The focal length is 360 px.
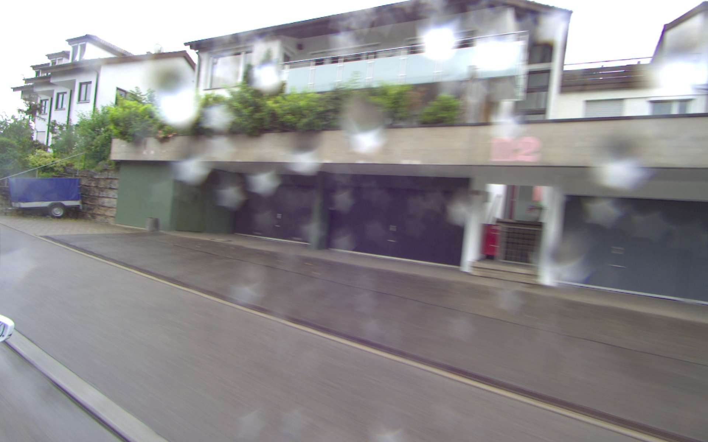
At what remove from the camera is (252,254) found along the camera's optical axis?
997cm

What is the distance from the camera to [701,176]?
7.00 metres

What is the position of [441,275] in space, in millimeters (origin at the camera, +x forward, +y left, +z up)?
(9078, -2146, -1065)

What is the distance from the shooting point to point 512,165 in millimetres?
7559

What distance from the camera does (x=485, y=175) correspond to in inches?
367

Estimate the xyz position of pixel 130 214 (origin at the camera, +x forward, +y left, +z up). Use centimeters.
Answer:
(1459, 902, 64)

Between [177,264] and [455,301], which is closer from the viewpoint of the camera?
[455,301]

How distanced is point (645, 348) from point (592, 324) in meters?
0.88

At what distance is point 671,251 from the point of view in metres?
8.01

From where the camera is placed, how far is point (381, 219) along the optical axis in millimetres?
11682

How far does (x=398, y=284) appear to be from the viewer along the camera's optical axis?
7.55 m

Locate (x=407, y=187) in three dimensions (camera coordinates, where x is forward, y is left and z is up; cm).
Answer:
(1098, -157, 125)

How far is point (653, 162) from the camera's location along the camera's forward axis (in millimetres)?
6462

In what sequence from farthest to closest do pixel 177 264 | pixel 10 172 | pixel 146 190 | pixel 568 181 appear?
pixel 10 172 → pixel 146 190 → pixel 568 181 → pixel 177 264

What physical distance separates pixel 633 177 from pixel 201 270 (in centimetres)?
930

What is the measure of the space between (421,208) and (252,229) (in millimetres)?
7260

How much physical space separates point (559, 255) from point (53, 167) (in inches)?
877

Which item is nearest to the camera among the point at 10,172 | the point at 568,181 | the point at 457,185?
the point at 568,181

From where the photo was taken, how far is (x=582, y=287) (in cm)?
873

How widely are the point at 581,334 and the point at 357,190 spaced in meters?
8.03

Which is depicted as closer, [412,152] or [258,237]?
[412,152]

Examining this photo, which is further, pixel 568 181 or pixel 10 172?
pixel 10 172

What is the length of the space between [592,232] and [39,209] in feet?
65.2
